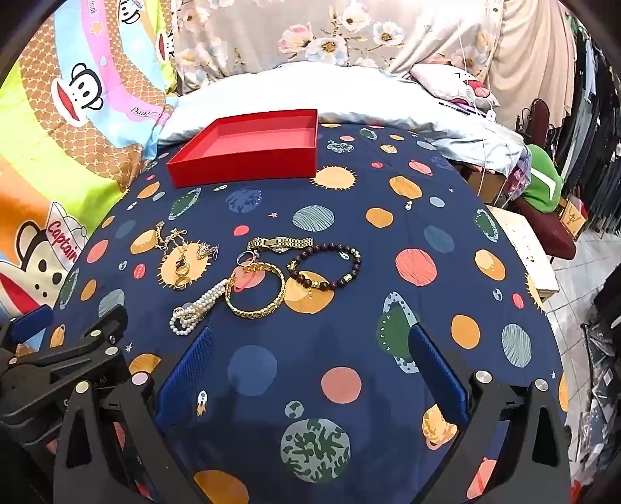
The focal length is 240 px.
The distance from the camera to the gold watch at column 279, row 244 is 9.9 inches.
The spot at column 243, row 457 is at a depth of 5.0 inches.
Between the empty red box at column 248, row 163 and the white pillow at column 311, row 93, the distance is 20.3 inches.
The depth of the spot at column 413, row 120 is 19.9 inches.
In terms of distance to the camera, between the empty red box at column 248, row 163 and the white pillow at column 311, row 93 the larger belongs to the white pillow.
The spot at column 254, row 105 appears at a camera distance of 21.7 inches.
